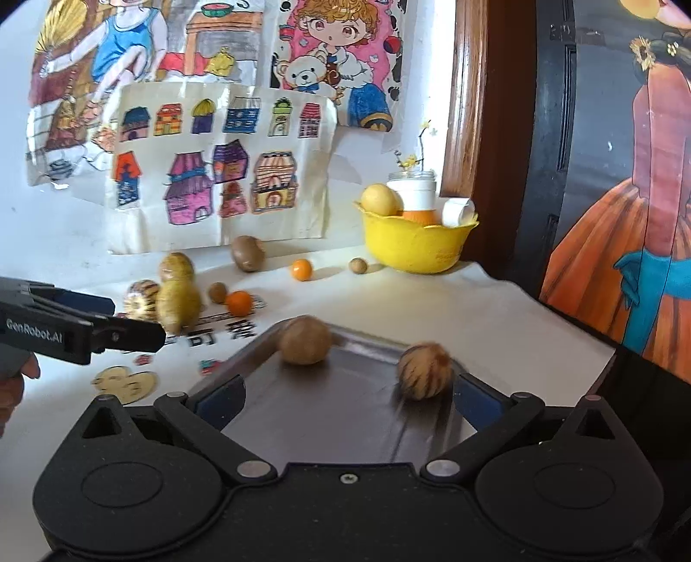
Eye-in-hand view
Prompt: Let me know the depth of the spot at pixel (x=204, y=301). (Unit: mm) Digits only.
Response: 399

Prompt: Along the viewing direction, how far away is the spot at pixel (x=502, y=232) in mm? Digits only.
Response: 675

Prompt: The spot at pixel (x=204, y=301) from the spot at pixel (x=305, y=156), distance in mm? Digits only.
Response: 289

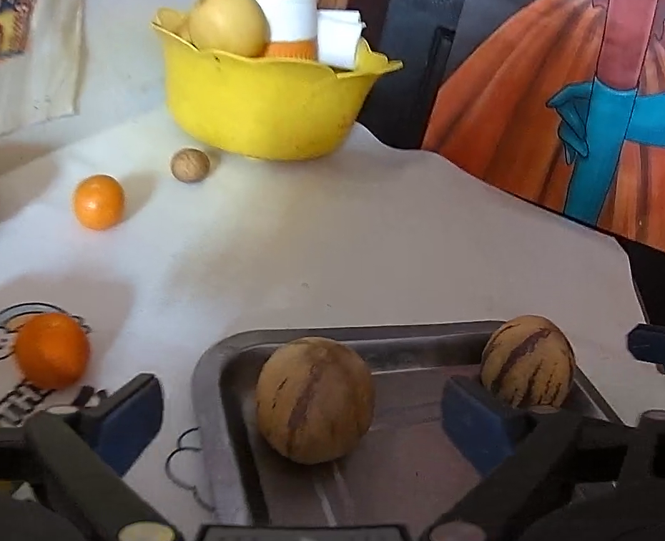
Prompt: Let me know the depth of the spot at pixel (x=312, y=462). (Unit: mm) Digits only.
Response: 196

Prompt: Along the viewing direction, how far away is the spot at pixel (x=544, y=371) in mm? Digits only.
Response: 235

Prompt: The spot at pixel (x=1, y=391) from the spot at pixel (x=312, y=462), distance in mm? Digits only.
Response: 134

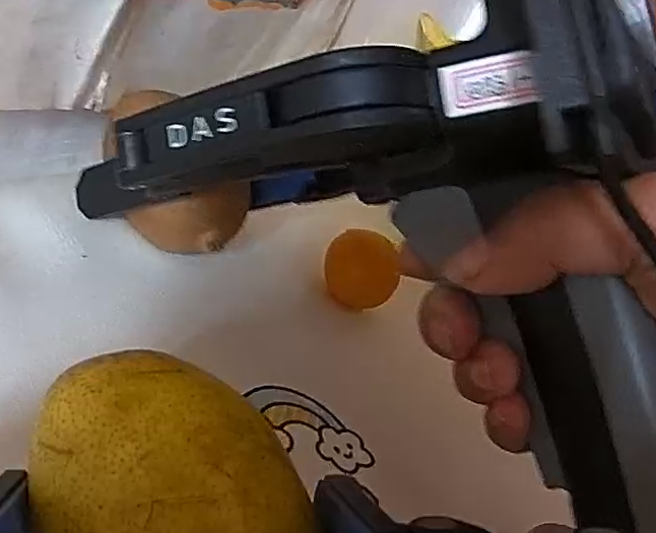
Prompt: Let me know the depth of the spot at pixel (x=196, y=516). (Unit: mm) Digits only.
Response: 116

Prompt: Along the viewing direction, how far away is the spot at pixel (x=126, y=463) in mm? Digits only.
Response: 119

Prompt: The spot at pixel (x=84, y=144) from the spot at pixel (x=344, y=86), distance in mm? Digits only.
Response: 142

